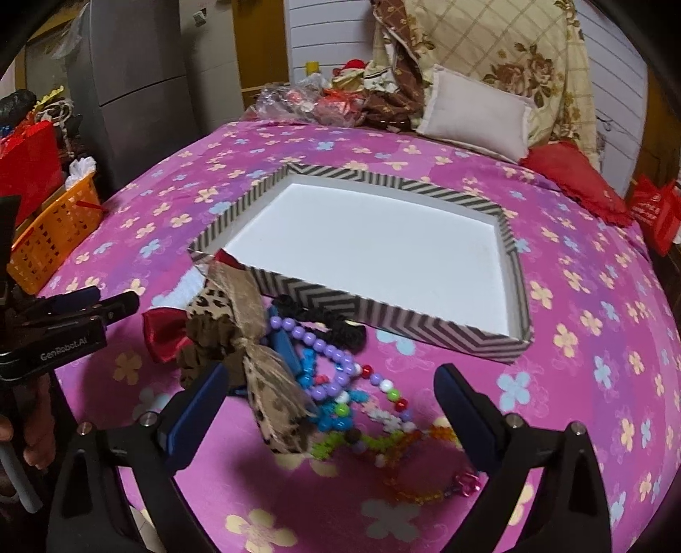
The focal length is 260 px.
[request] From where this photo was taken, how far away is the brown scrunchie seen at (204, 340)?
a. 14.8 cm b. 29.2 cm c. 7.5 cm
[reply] a
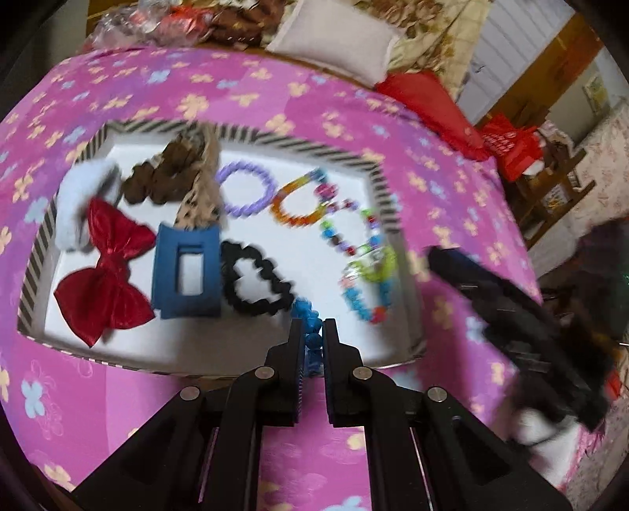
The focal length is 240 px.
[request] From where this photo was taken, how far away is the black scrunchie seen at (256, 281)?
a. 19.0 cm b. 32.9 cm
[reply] a
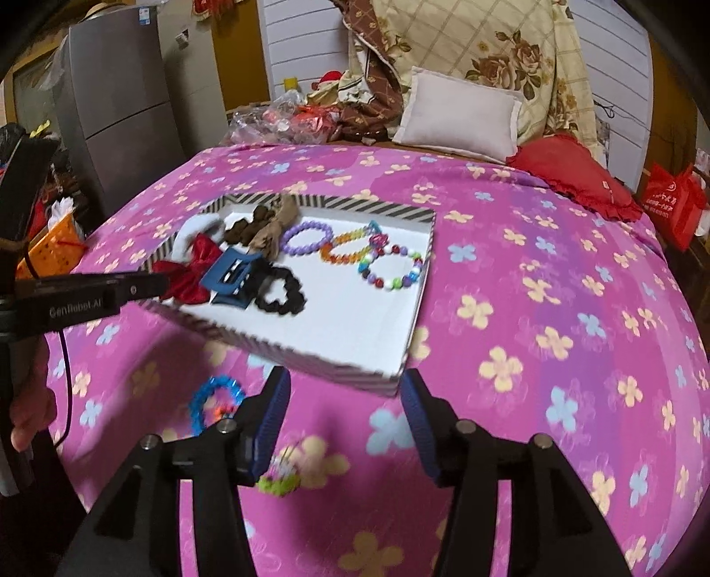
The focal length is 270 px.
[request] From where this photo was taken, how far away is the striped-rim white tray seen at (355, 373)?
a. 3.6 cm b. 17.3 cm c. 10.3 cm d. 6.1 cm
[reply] b
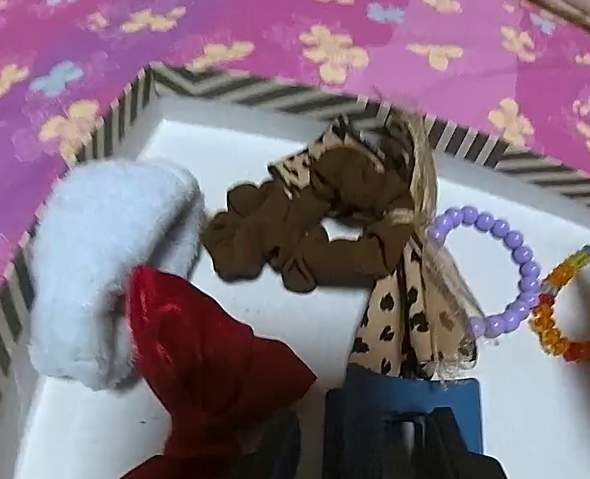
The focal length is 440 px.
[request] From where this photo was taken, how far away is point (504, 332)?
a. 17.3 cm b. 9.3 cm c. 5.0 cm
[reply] a
